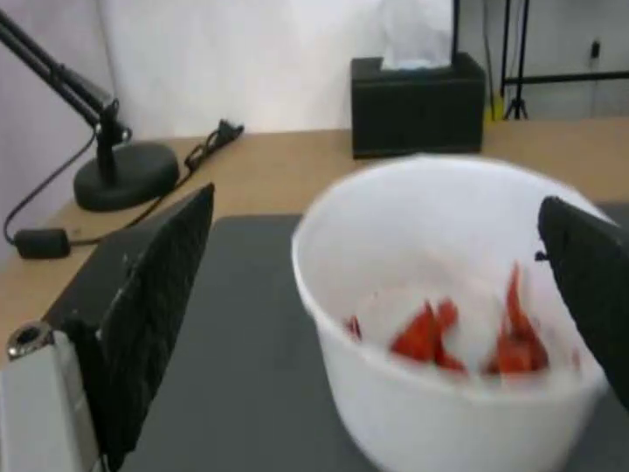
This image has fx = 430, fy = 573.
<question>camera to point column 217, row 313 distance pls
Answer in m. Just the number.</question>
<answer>0.413</answer>
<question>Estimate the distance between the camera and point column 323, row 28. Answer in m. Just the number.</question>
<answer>0.713</answer>
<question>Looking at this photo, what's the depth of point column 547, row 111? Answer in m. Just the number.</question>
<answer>3.004</answer>
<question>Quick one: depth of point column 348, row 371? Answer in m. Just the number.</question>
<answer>0.252</answer>
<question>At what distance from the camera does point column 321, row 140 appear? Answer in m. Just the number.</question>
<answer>0.738</answer>
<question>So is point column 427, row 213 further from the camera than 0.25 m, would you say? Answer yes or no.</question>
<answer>yes</answer>
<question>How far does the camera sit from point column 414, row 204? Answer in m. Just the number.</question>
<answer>0.386</answer>
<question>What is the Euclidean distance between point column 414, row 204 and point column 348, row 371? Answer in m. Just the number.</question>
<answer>0.173</answer>
